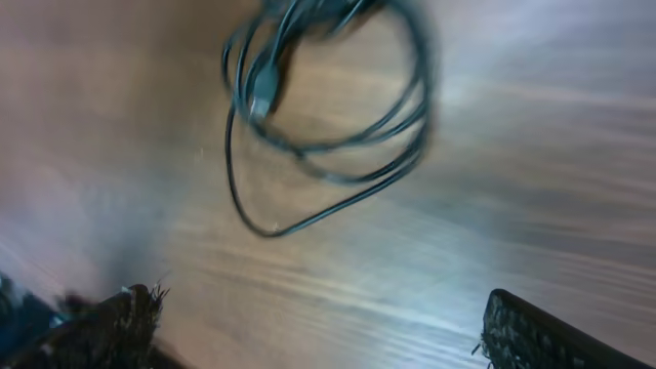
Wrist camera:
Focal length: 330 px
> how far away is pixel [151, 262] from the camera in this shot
0.383 m
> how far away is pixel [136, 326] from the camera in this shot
0.085 m
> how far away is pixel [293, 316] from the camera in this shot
0.301 m
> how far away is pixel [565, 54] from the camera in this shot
0.168 m
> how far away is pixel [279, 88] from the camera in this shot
0.248 m
